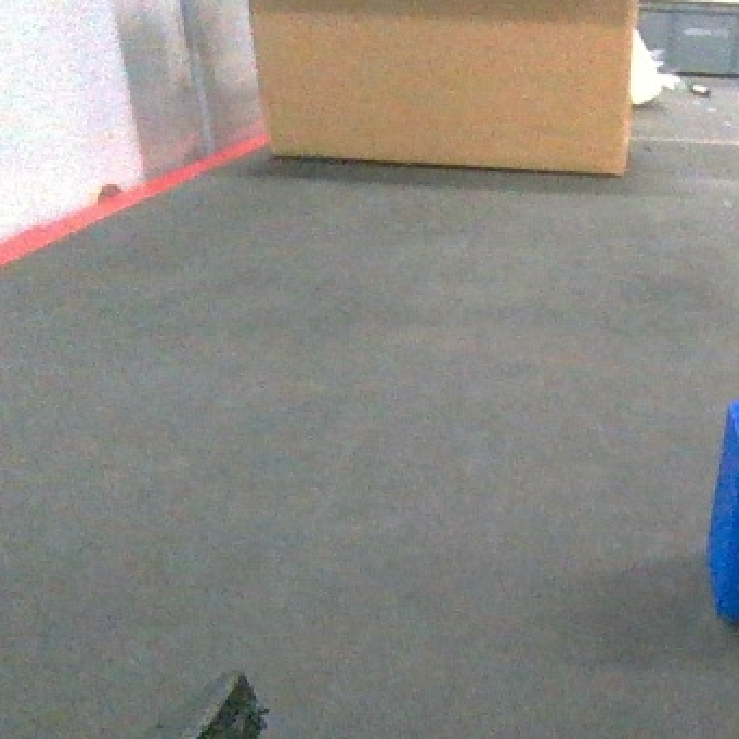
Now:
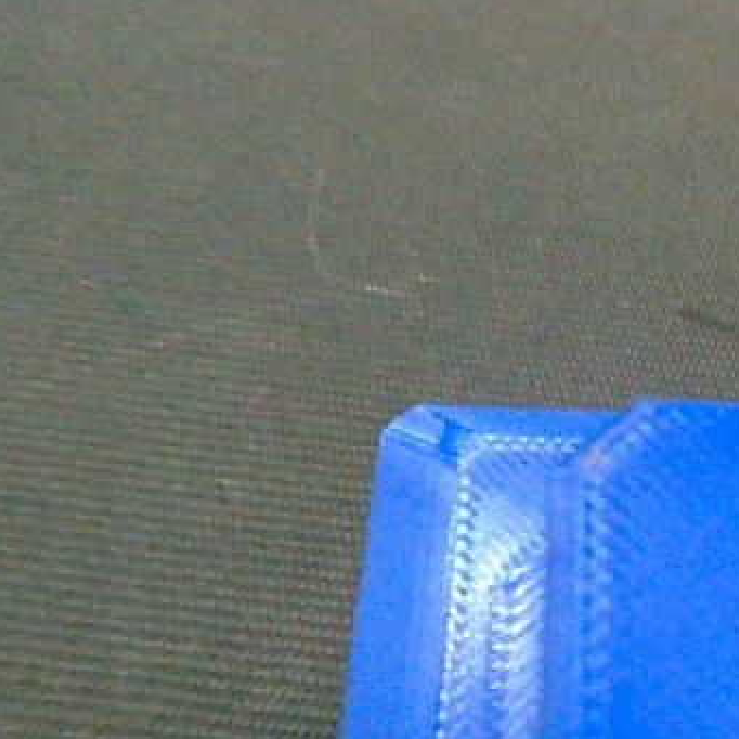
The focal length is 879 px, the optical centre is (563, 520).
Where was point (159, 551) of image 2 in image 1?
[611, 512]
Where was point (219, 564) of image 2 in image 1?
[635, 514]
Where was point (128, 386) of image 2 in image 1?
[575, 473]
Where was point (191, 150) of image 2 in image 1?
[559, 408]
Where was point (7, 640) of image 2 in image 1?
[571, 533]
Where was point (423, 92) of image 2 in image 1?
[644, 387]
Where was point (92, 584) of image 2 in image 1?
[592, 520]
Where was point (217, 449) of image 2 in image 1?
[618, 487]
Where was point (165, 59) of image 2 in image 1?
[531, 381]
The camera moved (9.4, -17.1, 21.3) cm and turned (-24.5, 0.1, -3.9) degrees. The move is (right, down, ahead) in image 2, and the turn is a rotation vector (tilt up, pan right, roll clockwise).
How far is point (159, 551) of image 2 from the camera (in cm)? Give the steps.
Match in image 1: (611, 512)
Lens distortion: small
Corrected for the turn = (611, 512) rotated by (24.5, -0.1, 3.9) degrees = (629, 114)
Parallax in x = 629 - 159 = 470 px
Pixels from centre = 629 - 563 = 66 px
Depth = (focal length * move right - pixels from centre * move ahead) / parallax = (879 * 9.4 - 66 * 21.3) / 470 = (8262.6 - 1405.8) / 470 = 6856.8 / 470 = 14.6 cm
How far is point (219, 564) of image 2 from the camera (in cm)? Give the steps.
Match in image 1: (635, 514)
Lens distortion: small
Corrected for the turn = (635, 514) rotated by (24.5, -0.1, 3.9) degrees = (655, 118)
Parallax in y = 118 - 564 = -446 px
Pixels from centre = 118 - 520 = -402 px
Depth = (focal length * move down - pixels from centre * move ahead) / parallax = (879 * (-17.1) - (-402) * 21.3) / (-446) = (-15030.9 - (-8562.6)) / (-446) = -6468.3 / (-446) = 14.5 cm
